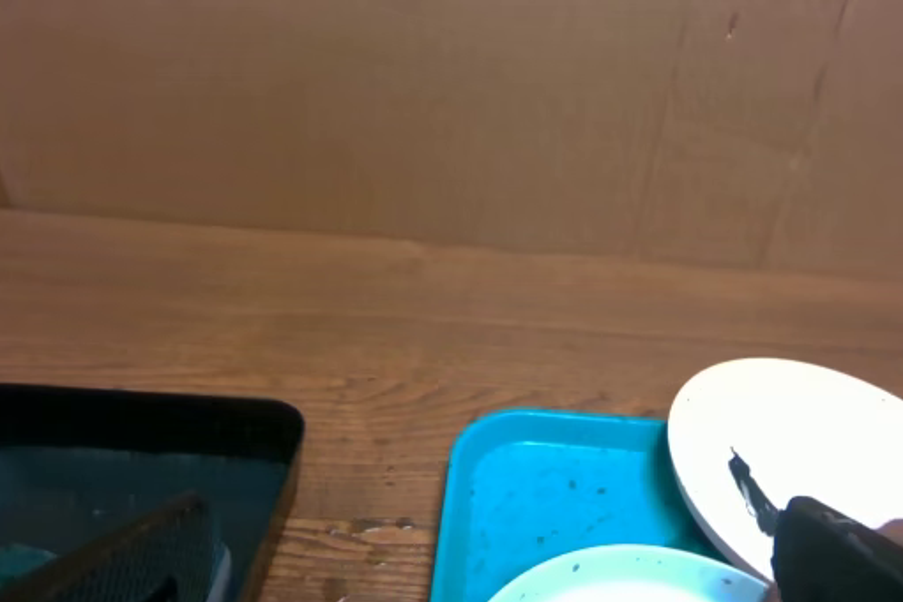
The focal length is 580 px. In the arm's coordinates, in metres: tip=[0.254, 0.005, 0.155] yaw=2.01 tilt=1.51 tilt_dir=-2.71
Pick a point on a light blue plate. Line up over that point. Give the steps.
Light blue plate: at (617, 592)
Going straight down, the gripper lands: below the picture
Offset right in the picture ≈ 0.072 m
Offset up in the picture ≈ 0.097 m
Picture right, in the arm's axes = (cos(yaw), sin(yaw)) = (cos(2.01), sin(2.01)) = (-0.425, 0.905)
Picture up, in the arm's axes = (-sin(yaw), cos(yaw)) = (-0.905, -0.425)
Move = offset right × picture right + offset up × picture up = 0.072 × (-0.425, 0.905) + 0.097 × (-0.905, -0.425) = (-0.118, 0.024) m
New position = tip + move = (0.254, 0.005) + (-0.118, 0.024) = (0.136, 0.029) m
Length of the move = √((-0.118)² + 0.024²) = 0.120 m
Already lined up (within 0.02 m)? 0.120 ≥ 0.02, so no
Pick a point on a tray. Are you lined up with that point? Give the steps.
Tray: at (531, 495)
Going straight down, the gripper lands: below the picture
Offset right in the picture ≈ 0.038 m
Offset up in the picture ≈ 0.160 m
Picture right, in the arm's axes = (cos(yaw), sin(yaw)) = (cos(2.01), sin(2.01)) = (-0.425, 0.905)
Picture up, in the arm's axes = (-sin(yaw), cos(yaw)) = (-0.905, -0.425)
Move = offset right × picture right + offset up × picture up = 0.038 × (-0.425, 0.905) + 0.160 × (-0.905, -0.425) = (-0.161, -0.034) m
New position = tip + move = (0.254, 0.005) + (-0.161, -0.034) = (0.093, -0.029) m
Length of the move = √((-0.161)² + (-0.034)²) = 0.165 m
Lined up (within 0.02 m)? 0.165 ≥ 0.02, so no
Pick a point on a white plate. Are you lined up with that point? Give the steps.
White plate: at (831, 461)
Going straight down, the gripper lands: below the picture
Offset right in the picture ≈ 0.223 m
Offset up in the picture ≈ 0.194 m
Picture right, in the arm's axes = (cos(yaw), sin(yaw)) = (cos(2.01), sin(2.01)) = (-0.425, 0.905)
Picture up, in the arm's axes = (-sin(yaw), cos(yaw)) = (-0.905, -0.425)
Move = offset right × picture right + offset up × picture up = 0.223 × (-0.425, 0.905) + 0.194 × (-0.905, -0.425) = (-0.270, 0.119) m
New position = tip + move = (0.254, 0.005) + (-0.270, 0.119) = (-0.016, 0.124) m
Length of the move = √((-0.270)² + 0.119²) = 0.295 m
Lined up (within 0.02 m)? 0.295 ≥ 0.02, so no
